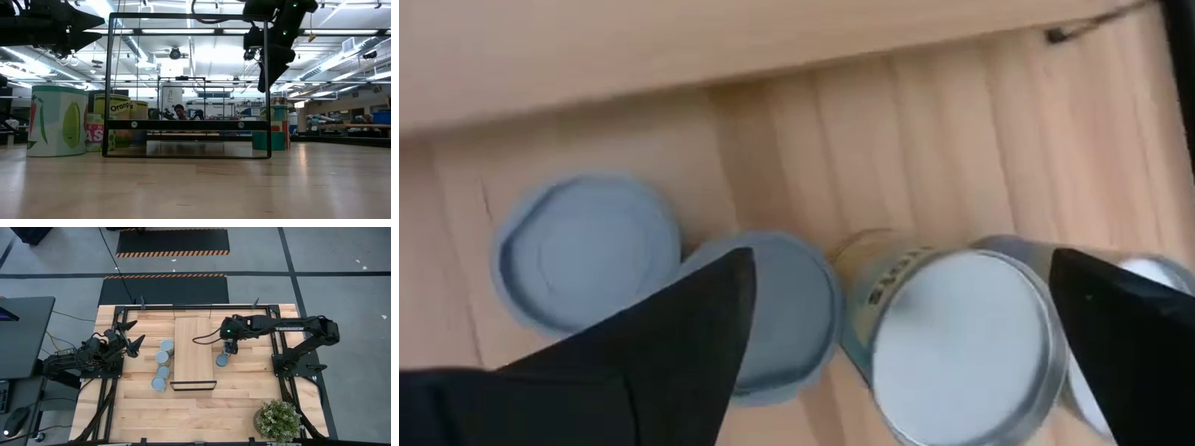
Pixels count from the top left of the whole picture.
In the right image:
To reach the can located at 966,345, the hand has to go right.
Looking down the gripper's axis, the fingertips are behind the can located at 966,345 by 1.6 inches.
